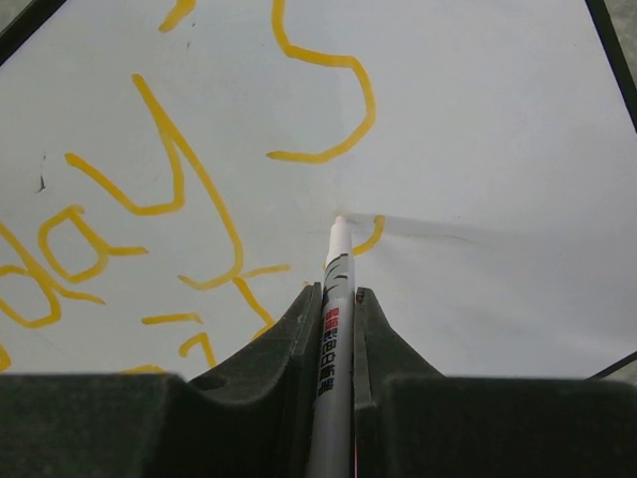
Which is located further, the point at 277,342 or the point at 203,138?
the point at 203,138

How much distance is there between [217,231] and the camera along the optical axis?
8.23 inches

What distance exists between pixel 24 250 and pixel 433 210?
0.593 ft

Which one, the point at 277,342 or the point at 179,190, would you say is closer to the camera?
the point at 277,342

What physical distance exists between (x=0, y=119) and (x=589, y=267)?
0.26m

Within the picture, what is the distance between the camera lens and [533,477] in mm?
29

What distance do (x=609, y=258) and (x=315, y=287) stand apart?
15.3 cm

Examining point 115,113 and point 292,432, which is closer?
point 292,432

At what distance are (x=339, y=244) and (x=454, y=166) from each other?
0.218 ft

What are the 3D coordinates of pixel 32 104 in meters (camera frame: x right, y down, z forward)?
(-0.110, -0.052, 0.188)

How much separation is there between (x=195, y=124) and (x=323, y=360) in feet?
0.40

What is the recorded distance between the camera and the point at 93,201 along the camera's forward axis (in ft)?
0.66

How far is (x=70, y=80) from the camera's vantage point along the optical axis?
7.26 inches

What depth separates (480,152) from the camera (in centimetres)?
19.1

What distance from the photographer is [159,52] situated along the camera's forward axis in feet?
0.59

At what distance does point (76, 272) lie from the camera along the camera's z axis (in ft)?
0.71

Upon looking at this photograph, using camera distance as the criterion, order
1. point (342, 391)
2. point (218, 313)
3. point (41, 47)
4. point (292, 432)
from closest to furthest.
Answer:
1. point (292, 432)
2. point (342, 391)
3. point (41, 47)
4. point (218, 313)

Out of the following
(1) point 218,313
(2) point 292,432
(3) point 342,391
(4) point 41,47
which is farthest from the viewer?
(1) point 218,313

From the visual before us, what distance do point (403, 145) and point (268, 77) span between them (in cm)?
6.0

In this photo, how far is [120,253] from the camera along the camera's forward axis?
21.2 centimetres

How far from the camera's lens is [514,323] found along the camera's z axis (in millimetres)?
225

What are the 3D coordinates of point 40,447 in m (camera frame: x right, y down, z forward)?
(-0.019, 0.014, 0.033)

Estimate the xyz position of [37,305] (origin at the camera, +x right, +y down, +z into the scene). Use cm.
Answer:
(-12.9, 3.1, 22.5)
